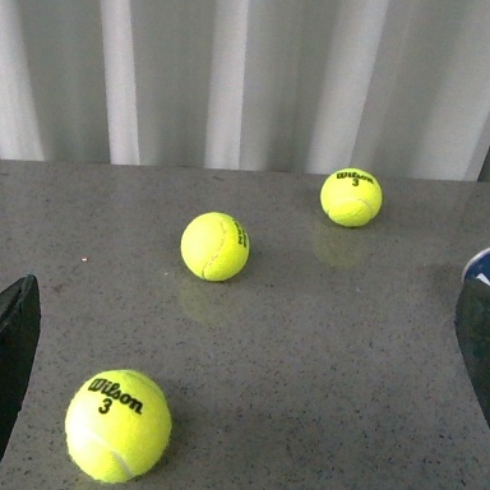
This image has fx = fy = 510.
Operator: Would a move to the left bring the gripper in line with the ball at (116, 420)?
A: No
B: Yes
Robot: B
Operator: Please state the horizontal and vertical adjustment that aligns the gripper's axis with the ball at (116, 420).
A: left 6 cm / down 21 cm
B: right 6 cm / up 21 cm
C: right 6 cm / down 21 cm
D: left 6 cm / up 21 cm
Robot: A
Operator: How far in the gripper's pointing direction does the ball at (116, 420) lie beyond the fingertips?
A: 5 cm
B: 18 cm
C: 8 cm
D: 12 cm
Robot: D
